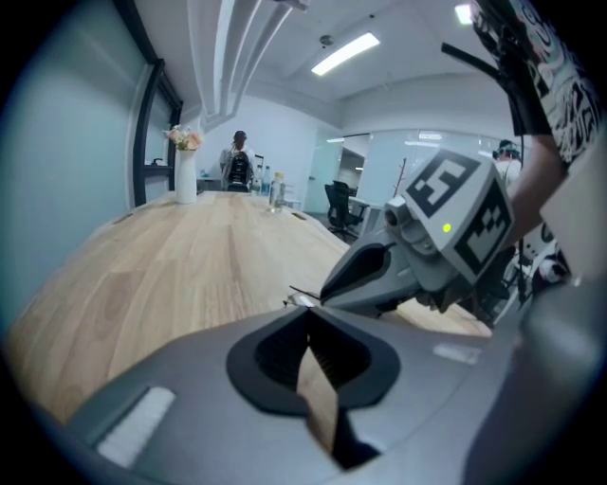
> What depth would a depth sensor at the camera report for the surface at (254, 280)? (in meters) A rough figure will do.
0.2
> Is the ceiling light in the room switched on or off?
The ceiling light is switched on.
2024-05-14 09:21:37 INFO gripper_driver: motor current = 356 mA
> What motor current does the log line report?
356 mA
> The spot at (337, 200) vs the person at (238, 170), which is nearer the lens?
person
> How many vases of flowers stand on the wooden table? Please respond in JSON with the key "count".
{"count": 1}
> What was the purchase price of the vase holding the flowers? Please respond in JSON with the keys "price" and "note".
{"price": null, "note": "The purchase price cannot be determined from the photo."}
